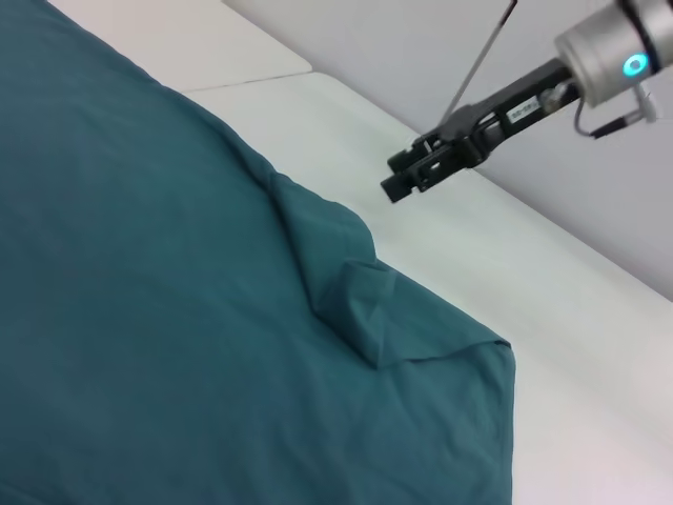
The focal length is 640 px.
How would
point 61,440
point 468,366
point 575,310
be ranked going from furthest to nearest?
1. point 575,310
2. point 468,366
3. point 61,440

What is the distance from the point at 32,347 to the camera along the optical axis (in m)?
0.32

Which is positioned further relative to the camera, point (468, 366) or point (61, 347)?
point (468, 366)

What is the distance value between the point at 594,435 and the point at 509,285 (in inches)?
6.43

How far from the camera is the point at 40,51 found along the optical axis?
0.55 metres

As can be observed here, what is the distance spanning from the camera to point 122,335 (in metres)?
0.34

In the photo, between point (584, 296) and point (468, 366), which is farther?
point (584, 296)

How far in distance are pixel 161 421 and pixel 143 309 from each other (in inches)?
2.98

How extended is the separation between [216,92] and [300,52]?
254mm

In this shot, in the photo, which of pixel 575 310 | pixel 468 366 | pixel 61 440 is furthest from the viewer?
pixel 575 310

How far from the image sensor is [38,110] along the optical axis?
47.4 cm

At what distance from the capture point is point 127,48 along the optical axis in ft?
2.07

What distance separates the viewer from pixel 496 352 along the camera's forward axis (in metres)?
0.48

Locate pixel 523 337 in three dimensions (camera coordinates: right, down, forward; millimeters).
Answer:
(159, 67, 527)

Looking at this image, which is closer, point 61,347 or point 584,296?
point 61,347

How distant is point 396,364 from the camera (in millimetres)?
421

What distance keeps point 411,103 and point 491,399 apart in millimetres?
469

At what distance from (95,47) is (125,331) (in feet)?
1.15

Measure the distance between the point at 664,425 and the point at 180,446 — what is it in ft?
1.31

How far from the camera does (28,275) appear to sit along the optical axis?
13.73 inches

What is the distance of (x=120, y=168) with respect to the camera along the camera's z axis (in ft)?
1.51

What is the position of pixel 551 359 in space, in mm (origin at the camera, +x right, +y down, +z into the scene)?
(179, 84, 520)

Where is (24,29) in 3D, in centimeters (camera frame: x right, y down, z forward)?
(-26.4, -19.6, 56.1)
